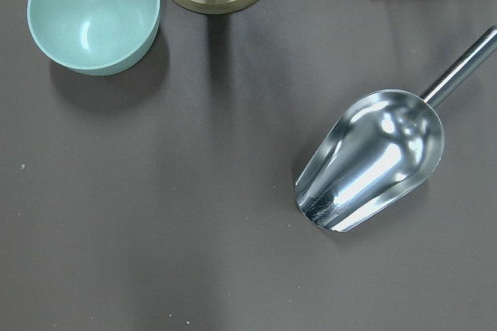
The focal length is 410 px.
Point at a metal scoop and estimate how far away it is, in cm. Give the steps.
Location: (380, 151)
Edges: (380, 91), (434, 168)
Apparent size = sqrt((434 - 380)**2 + (168 - 91)**2) = 94 px
Real size ~ 8.8 cm
Depth = focal length * real size / apparent size = 410 * 8.8 / 94 = 38.4 cm
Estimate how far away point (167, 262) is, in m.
0.422
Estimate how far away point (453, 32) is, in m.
0.420
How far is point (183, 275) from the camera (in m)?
0.419
